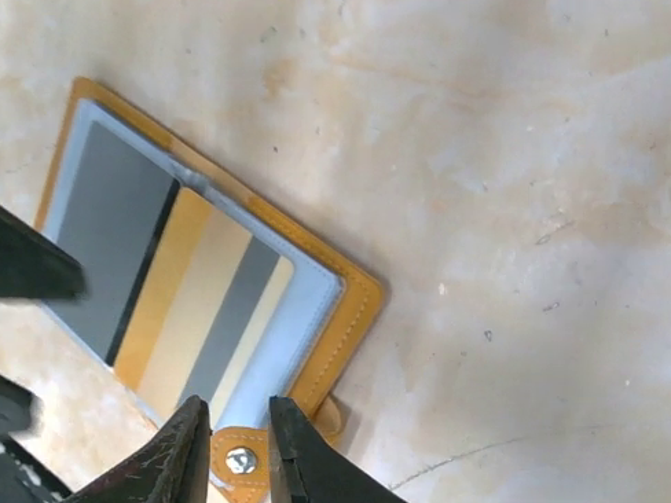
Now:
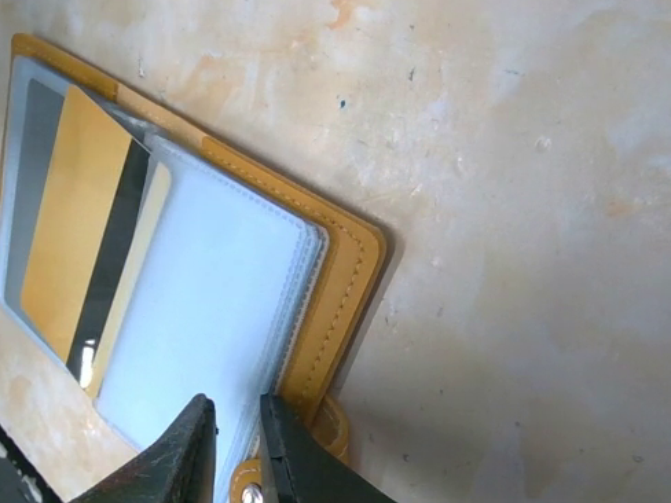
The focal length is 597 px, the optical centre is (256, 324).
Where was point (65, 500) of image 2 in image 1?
[62, 478]
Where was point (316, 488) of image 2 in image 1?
on the gripper
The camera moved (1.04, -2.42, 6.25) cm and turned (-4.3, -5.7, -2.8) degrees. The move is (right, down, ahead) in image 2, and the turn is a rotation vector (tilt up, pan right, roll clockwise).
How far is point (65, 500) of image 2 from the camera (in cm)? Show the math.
Same point in image 1: (62, 478)
Lens distortion: small
Without the rotation = (62, 478) rotated by (4.3, 5.7, 2.8) degrees = (122, 420)
Parallax in y = 420 - 500 = -80 px
Pixels from centre = 420 - 324 = 96 px
Depth = (focal length * move down - pixels from centre * move ahead) / parallax = (597 * (-2.42) - 96 * 6.25) / (-80) = (-1444.74 - 600) / (-80) = -2044.74 / (-80) = 25.6 cm
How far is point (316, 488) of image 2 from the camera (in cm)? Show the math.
Same point in image 1: it moves with the camera, so can't triangulate
Depth ≈ 8.6 cm
